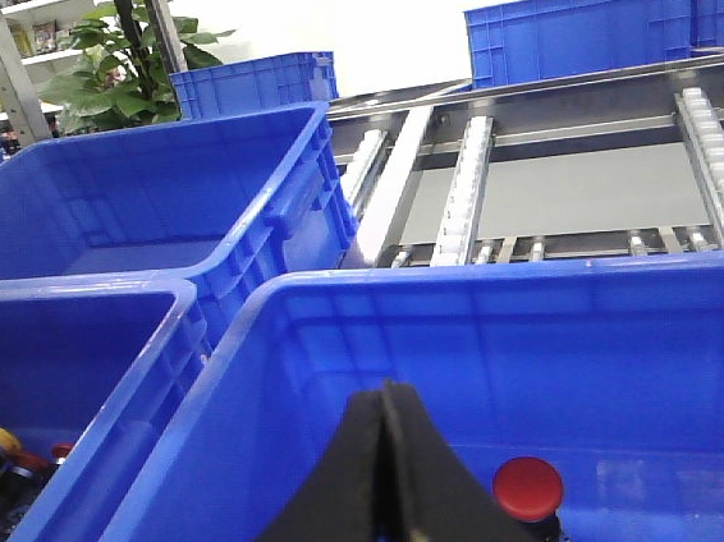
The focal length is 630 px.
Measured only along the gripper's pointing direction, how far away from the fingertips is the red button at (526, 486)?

around 0.193 m

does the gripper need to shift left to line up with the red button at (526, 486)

no

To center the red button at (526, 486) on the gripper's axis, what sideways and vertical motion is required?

0.083 m right and 0.171 m down

